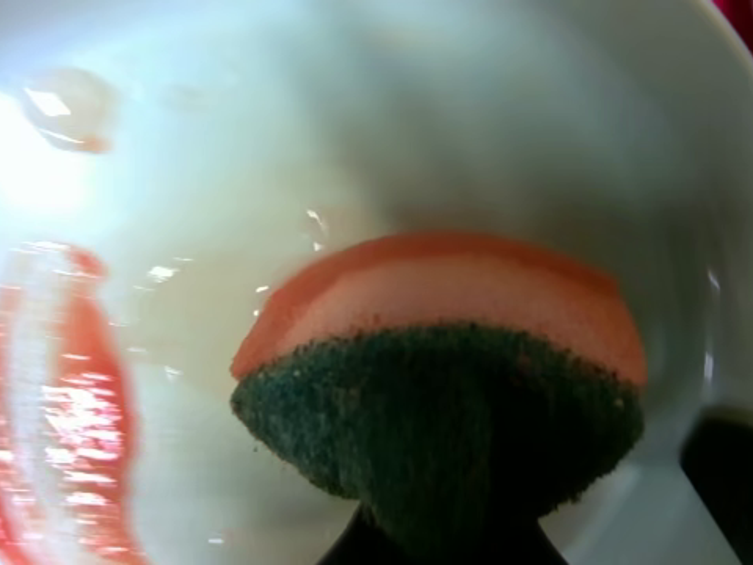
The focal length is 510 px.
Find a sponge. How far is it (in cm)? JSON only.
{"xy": [438, 369], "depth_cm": 7.0}
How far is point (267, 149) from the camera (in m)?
0.081
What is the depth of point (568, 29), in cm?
8.4
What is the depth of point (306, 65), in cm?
7.6
